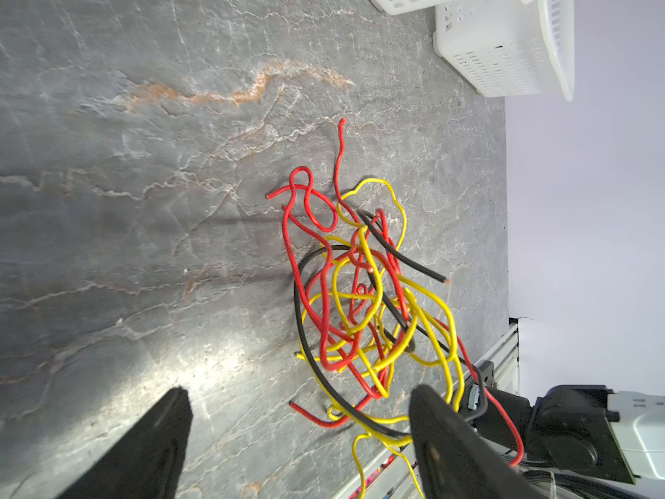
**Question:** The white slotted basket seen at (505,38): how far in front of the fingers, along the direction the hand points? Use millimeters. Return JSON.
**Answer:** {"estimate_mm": 274}

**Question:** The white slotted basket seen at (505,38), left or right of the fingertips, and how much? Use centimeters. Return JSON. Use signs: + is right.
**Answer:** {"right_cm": 21.5}

